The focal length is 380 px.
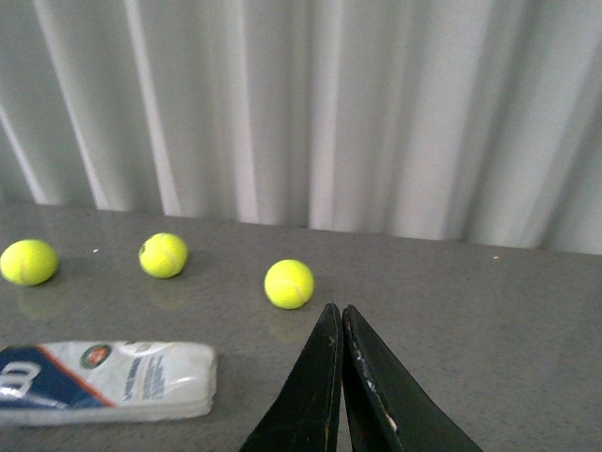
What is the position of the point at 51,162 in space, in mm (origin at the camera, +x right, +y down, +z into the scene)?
(-480, -131, 712)

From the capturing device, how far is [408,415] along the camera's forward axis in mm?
63

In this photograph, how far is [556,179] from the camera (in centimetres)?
62.1

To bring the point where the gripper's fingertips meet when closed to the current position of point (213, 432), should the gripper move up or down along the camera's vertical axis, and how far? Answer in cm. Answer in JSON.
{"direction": "down", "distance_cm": 17.9}

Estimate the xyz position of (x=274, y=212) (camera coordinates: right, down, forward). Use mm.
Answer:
(-52, -35, 721)

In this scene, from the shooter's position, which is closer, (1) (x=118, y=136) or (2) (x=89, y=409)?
(2) (x=89, y=409)

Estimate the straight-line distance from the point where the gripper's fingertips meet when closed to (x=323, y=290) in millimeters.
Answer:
466

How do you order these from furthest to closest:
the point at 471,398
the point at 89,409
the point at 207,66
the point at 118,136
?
the point at 118,136, the point at 207,66, the point at 471,398, the point at 89,409

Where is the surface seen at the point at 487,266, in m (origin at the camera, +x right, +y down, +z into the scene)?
(0.315, 0.060, 0.630)

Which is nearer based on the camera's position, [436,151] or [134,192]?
[436,151]

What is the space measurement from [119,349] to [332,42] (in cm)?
48.0

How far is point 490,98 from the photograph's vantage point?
576mm

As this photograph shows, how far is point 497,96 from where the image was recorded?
1.889ft

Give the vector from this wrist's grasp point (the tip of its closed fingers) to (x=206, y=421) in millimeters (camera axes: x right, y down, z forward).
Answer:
(-105, 173, 281)

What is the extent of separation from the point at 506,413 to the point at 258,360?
0.279 meters

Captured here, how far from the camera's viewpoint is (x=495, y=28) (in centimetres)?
51.1

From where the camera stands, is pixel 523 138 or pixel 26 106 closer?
pixel 523 138

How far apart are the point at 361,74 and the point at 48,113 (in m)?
0.548

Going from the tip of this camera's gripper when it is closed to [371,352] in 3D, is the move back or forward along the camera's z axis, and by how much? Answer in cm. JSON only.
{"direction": "back", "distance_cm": 2.2}

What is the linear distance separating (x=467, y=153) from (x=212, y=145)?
446 millimetres

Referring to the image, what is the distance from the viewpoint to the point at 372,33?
0.532 metres

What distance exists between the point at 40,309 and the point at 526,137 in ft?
2.502

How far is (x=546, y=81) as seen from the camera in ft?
1.760

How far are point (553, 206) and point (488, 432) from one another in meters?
0.456

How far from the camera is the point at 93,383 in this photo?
342 millimetres

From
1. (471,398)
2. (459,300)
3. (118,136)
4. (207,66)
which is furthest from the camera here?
(118,136)

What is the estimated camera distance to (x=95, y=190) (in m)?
0.715
